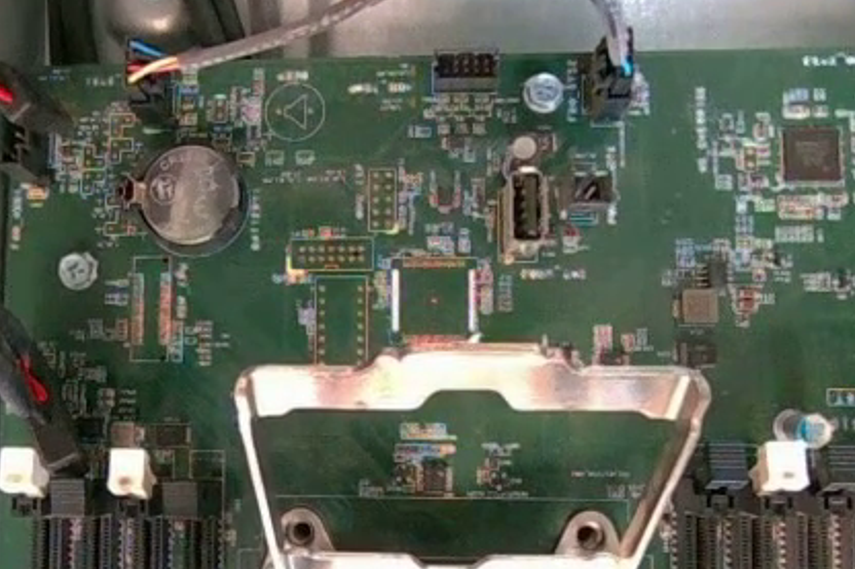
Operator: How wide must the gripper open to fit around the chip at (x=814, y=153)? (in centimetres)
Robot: Looks like 1.1 centimetres.
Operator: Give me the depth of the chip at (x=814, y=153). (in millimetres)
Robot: 159 millimetres or so.
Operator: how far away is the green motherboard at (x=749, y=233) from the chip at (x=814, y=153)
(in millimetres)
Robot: 21 millimetres or so.
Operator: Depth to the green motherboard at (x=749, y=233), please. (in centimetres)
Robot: 15.9 centimetres.
